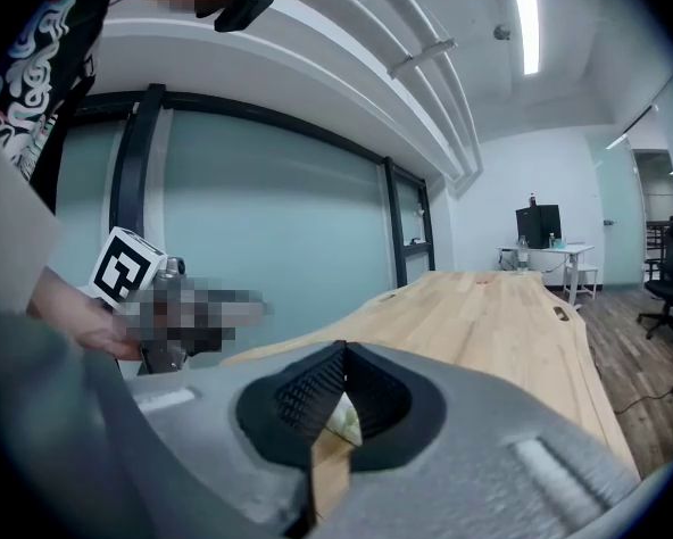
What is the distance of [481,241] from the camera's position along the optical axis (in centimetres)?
229.3

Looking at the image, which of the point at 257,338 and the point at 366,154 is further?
the point at 366,154

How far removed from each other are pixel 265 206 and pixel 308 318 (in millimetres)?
666

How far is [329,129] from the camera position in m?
0.93

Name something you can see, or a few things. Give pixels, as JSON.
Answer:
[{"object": "glass wall", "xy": [260, 222]}, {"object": "pack", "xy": [343, 417]}]

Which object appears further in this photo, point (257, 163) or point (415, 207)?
point (415, 207)

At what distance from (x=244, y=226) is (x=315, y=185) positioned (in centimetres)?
49.9

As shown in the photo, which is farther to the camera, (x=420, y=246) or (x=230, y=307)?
(x=420, y=246)

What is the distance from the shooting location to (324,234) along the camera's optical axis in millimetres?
1050

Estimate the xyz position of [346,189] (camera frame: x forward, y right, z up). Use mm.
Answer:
(1156, 67, 574)

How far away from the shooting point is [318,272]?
1.03 metres

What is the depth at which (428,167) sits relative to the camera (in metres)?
1.56

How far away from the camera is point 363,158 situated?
1.27m

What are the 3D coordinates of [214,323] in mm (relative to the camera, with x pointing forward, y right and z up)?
(160, -129, -59)

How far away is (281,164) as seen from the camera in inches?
33.04

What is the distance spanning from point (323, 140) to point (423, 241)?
5.326 feet

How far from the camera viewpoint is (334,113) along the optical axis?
30.80 inches

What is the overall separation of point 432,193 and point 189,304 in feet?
8.06
